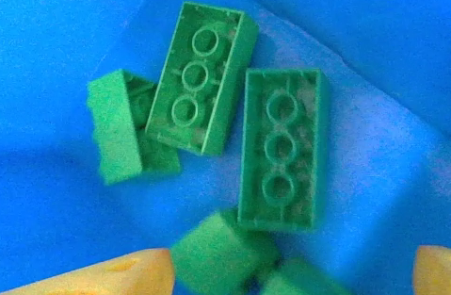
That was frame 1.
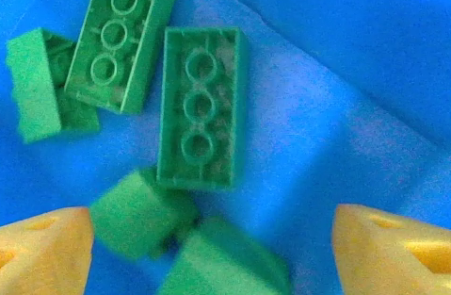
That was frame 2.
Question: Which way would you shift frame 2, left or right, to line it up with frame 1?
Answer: right

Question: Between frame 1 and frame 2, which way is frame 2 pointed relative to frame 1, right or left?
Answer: right

